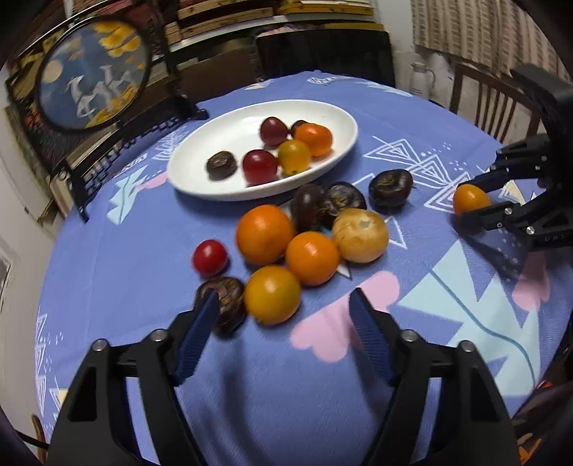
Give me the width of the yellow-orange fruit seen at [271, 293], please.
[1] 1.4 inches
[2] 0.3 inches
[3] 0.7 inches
1
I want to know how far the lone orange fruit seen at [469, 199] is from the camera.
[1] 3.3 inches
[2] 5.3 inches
2
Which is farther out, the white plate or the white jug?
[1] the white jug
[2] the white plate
1
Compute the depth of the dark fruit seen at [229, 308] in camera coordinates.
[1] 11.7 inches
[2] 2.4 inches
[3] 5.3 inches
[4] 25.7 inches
3
